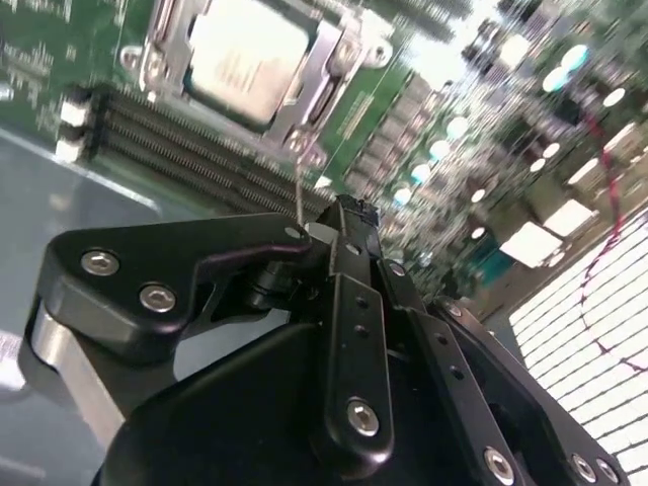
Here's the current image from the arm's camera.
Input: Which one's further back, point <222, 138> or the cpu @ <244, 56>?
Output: point <222, 138>
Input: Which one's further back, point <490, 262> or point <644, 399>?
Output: point <490, 262>
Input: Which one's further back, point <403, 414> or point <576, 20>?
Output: point <576, 20>
